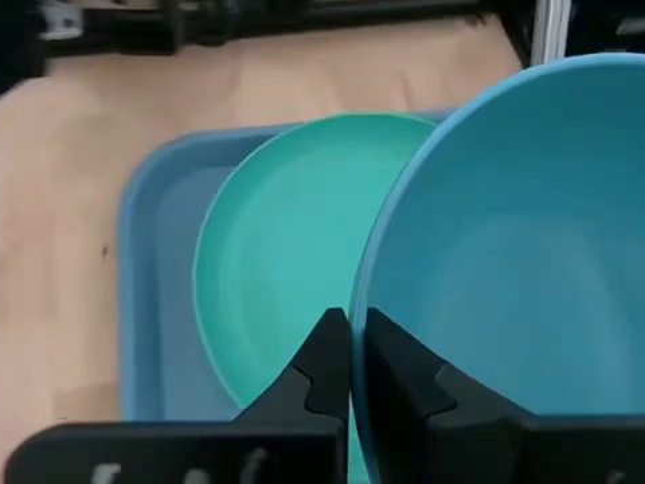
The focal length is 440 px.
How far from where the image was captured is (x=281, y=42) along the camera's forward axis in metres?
0.351

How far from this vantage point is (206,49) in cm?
34.2

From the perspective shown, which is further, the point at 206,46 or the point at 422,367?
the point at 206,46

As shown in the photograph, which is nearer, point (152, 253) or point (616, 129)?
point (616, 129)

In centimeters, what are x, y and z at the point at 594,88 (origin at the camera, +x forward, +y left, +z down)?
(11.4, -7.0, -3.9)

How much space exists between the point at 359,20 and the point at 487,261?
29.5cm

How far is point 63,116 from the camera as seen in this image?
0.308m

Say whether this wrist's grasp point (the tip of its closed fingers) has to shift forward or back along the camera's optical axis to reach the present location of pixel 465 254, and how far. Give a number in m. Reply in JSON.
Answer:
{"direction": "forward", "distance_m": 0.022}

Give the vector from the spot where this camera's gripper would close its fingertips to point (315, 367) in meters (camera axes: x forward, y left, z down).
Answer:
(-0.037, 0.007, 0.001)

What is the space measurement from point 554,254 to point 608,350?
3.4 centimetres

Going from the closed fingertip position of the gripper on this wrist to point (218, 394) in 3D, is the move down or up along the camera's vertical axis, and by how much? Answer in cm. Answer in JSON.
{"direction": "down", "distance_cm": 6.9}

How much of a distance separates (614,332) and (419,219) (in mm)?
76

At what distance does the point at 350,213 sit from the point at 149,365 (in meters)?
0.156

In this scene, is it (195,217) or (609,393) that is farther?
(195,217)

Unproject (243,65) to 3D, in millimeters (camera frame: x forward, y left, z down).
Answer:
(339, 62, -138)

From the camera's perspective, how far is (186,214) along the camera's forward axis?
0.287 metres

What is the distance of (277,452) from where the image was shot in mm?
35

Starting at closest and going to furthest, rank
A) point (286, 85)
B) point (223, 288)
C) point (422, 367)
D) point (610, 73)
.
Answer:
point (422, 367)
point (610, 73)
point (223, 288)
point (286, 85)

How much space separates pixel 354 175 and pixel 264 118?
8.4 cm

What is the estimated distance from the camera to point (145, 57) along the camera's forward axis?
0.333 m

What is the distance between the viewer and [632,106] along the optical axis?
0.119 metres

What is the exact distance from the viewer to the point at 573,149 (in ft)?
0.419

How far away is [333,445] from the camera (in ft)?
0.120

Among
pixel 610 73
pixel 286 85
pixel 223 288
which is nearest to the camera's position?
pixel 610 73

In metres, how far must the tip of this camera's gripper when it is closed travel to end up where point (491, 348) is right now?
0.052

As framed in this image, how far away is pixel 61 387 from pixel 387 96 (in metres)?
0.300

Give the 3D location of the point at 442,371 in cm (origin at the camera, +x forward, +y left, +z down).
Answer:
(7.1, -2.0, 2.1)
